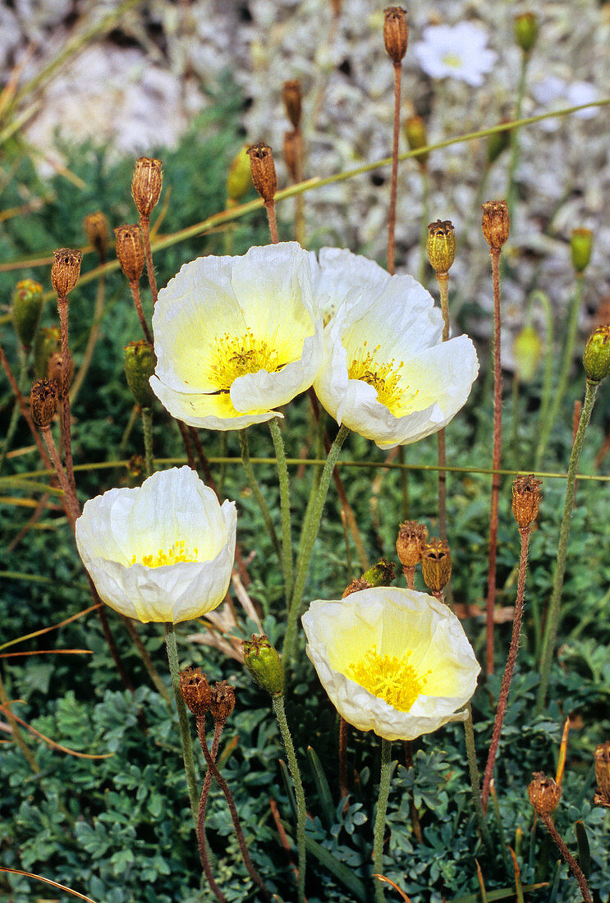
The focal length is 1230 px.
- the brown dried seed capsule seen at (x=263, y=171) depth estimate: 29.5 cm
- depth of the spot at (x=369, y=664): 28.2 cm
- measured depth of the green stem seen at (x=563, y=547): 30.5 cm
